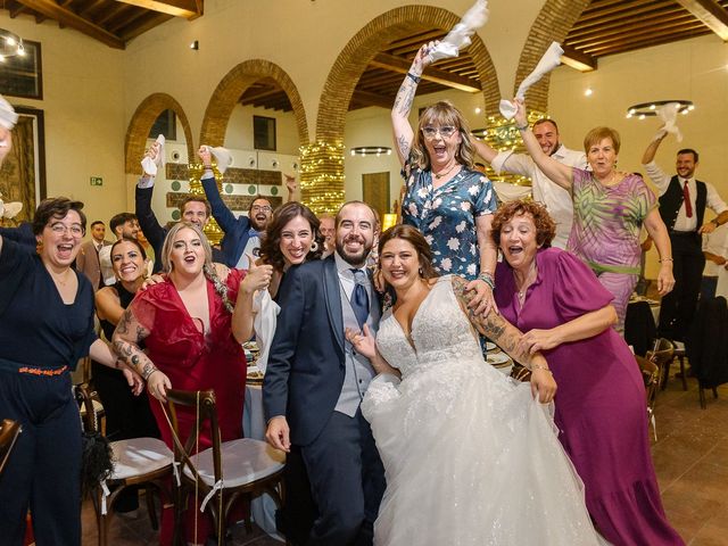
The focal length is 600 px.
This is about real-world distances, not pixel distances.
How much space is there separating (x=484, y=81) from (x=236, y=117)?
31.8 feet

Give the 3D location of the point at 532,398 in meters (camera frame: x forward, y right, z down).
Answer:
(2.07, 0.59, 0.44)

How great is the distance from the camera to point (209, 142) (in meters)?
10.5

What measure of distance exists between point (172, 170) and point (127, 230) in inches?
351

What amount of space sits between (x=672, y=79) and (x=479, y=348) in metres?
10.2

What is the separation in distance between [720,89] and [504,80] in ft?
19.6

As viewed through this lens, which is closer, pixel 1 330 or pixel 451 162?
pixel 1 330

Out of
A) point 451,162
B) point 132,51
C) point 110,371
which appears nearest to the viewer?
point 451,162

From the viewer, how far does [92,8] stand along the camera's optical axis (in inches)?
452

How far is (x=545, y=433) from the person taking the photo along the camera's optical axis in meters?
2.02

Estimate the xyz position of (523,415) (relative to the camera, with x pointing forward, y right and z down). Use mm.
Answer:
(2061, 552, 493)

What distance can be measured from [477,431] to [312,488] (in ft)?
2.38

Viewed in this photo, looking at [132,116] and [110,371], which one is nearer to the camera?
[110,371]

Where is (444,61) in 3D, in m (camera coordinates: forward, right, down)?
(10.58, 1.42, -3.74)

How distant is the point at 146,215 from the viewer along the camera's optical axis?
159 inches

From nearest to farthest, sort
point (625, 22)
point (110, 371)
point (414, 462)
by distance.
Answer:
point (414, 462)
point (110, 371)
point (625, 22)

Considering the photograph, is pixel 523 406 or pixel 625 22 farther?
pixel 625 22

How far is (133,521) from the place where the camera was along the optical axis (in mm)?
3252

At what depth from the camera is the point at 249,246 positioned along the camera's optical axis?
4.82m

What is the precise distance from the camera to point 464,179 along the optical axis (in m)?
2.49

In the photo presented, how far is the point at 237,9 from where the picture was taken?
32.1 feet

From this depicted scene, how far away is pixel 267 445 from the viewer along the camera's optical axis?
109 inches

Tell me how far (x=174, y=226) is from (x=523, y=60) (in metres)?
4.56
